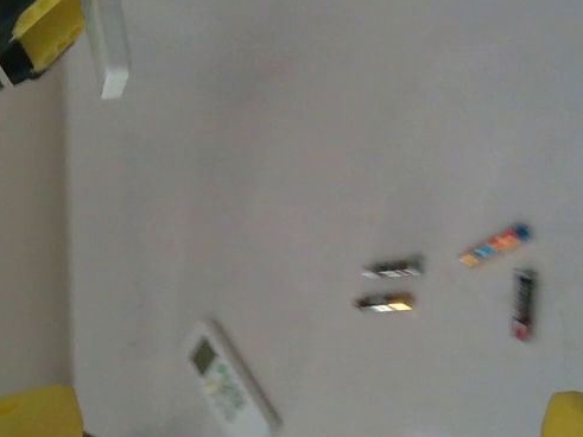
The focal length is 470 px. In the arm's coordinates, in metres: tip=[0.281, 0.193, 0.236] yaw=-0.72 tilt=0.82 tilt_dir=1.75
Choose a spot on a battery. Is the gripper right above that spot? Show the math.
Battery: at (525, 278)
Spot straight below the gripper: (561, 304)
Gap right in the picture ≈ -0.019 m
Gap up in the picture ≈ 0.014 m
Picture right, in the arm's axes = (cos(yaw), sin(yaw)) = (cos(-0.72), sin(-0.72)) = (0.752, -0.659)
Picture up, in the arm's axes = (-sin(yaw), cos(yaw)) = (0.659, 0.752)
Move = gap right * picture right + gap up * picture up = -0.019 * (0.752, -0.659) + 0.014 * (0.659, 0.752) = (-0.005, 0.023) m
Target = tip + move = (0.281, 0.193) + (-0.005, 0.023) = (0.276, 0.216) m
Length of the move = sqrt((-0.005)^2 + 0.023^2) = 0.024 m
Lined up (within 0.02 m)? 0.024 >= 0.02, so no
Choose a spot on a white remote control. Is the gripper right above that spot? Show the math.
White remote control: at (232, 394)
Spot straight below the gripper: (561, 304)
Gap right in the picture ≈ -0.276 m
Gap up in the picture ≈ -0.108 m
Picture right, in the arm's axes = (cos(yaw), sin(yaw)) = (cos(-0.72), sin(-0.72)) = (0.752, -0.659)
Picture up, in the arm's axes = (-sin(yaw), cos(yaw)) = (0.659, 0.752)
Move = gap right * picture right + gap up * picture up = -0.276 * (0.752, -0.659) + (-0.108) * (0.659, 0.752) = (-0.279, 0.101) m
Target = tip + move = (0.281, 0.193) + (-0.279, 0.101) = (0.002, 0.294) m
Length of the move = sqrt((-0.279)^2 + 0.101^2) = 0.297 m
Lined up (within 0.02 m)? 0.297 >= 0.02, so no
